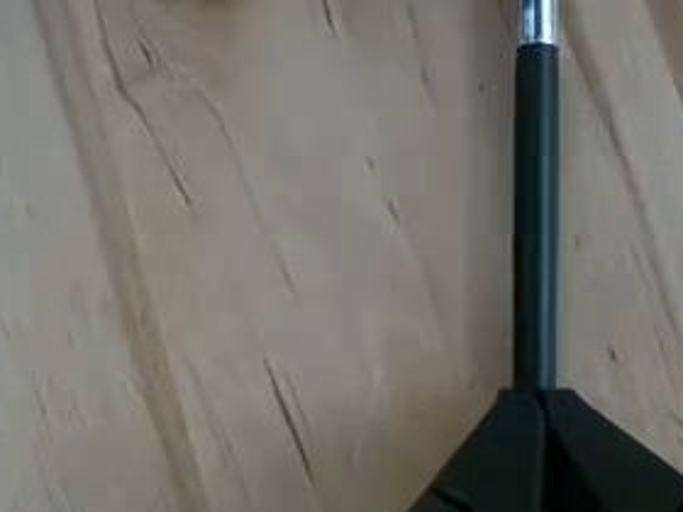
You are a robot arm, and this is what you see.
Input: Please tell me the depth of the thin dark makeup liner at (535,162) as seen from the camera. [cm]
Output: About 11.1 cm
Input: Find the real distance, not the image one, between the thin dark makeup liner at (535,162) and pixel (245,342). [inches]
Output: About 2.1 in
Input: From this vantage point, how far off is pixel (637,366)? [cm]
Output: About 10.6 cm
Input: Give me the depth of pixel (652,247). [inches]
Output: About 4.2 in
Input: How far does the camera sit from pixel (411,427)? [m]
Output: About 0.117 m
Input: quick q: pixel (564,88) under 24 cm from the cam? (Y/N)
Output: Y
